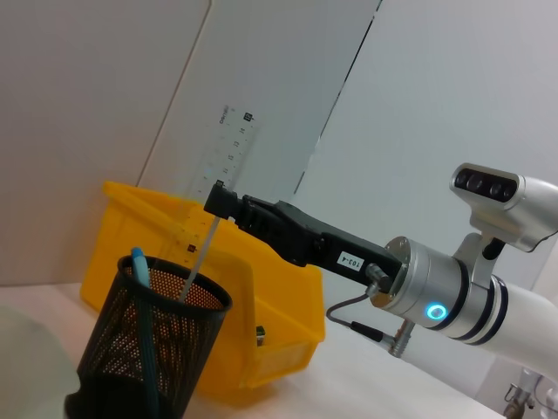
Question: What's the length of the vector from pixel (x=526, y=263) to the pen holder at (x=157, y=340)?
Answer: 63.4cm

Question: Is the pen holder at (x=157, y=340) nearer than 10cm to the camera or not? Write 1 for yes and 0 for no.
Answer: 0

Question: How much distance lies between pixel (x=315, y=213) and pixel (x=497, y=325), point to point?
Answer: 53.9cm

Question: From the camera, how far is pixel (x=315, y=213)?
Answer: 93.0cm

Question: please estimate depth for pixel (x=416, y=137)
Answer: 86.9cm

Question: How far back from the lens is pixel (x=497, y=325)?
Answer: 40.5cm

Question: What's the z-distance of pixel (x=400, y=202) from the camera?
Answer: 87.1cm

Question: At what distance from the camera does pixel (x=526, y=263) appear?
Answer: 78.8cm

